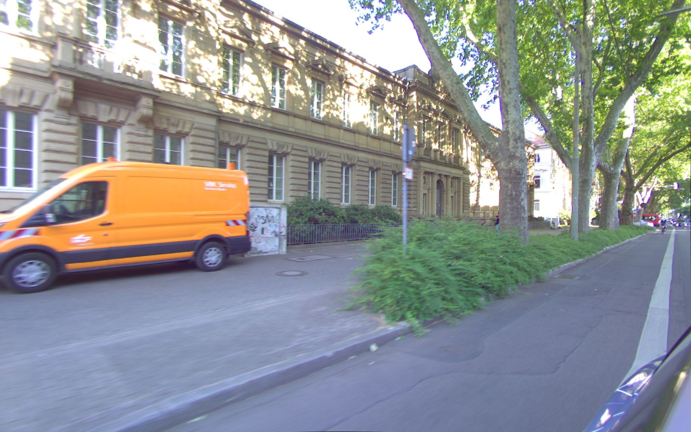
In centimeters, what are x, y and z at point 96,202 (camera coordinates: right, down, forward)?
(-468, -18, 685)

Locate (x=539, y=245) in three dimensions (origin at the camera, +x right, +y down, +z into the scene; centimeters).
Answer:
(546, 88, 983)

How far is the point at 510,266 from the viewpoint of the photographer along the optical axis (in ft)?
21.7

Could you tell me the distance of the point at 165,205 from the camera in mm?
7778

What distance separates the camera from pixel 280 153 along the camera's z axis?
58.1ft

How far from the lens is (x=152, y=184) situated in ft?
24.9

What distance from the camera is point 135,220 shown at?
734 centimetres

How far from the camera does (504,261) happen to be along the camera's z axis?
7416 millimetres

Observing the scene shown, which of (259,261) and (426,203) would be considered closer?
(259,261)

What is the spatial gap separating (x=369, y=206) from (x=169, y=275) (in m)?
15.5

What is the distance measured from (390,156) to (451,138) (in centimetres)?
783

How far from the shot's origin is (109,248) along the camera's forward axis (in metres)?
6.97

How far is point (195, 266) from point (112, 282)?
7.04 ft

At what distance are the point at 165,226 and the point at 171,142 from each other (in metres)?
9.63

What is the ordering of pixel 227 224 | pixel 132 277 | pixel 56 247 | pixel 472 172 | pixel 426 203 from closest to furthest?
pixel 56 247 < pixel 132 277 < pixel 227 224 < pixel 426 203 < pixel 472 172

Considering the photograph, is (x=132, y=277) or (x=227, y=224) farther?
(x=227, y=224)

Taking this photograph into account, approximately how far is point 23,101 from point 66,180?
584cm

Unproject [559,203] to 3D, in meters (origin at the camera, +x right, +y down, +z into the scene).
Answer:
(36.05, -1.30, 59.01)

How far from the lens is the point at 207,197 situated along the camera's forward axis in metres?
8.42

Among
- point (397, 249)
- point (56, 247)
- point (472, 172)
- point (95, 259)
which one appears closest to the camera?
point (397, 249)

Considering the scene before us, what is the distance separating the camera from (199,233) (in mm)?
8316

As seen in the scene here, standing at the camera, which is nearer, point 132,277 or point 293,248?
point 132,277

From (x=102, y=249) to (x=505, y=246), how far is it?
27.2 feet
